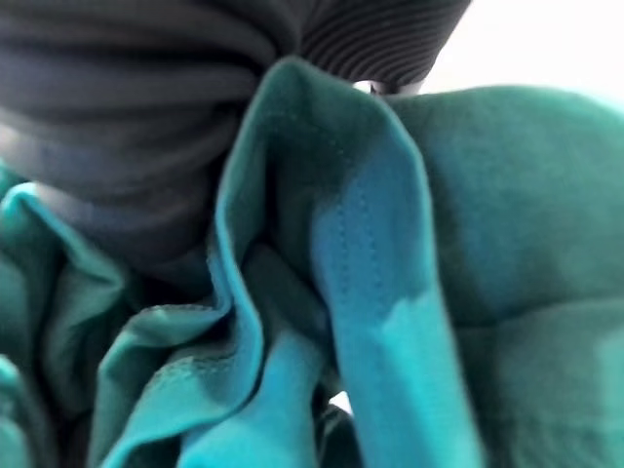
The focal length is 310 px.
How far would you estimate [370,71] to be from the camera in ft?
0.316

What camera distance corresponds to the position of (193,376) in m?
0.062

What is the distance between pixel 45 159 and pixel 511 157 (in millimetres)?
99

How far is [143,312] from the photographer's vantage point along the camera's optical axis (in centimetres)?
6.1

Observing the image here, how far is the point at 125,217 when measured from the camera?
0.062 meters

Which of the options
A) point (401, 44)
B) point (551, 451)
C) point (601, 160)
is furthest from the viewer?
point (401, 44)

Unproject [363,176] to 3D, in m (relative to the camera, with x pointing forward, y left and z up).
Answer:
(0.060, -0.013, 0.014)

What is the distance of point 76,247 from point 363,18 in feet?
0.311

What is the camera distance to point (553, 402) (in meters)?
0.033

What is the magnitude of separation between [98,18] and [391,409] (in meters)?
0.082

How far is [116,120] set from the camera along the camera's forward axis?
0.061 metres

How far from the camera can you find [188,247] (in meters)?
0.066

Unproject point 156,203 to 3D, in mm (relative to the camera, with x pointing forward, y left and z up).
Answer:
(61, 28, 9)

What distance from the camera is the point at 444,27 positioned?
3.45 inches

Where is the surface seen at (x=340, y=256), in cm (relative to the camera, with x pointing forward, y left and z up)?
(5.9, -0.8, -0.2)

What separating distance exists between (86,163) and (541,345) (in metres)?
0.088

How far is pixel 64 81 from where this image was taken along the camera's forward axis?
56 millimetres

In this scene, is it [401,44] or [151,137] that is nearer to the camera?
[151,137]

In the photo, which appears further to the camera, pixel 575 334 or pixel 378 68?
pixel 378 68

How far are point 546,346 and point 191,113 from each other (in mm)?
73

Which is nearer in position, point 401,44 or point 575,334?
point 575,334

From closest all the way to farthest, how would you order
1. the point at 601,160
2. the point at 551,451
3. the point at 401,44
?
the point at 551,451, the point at 601,160, the point at 401,44
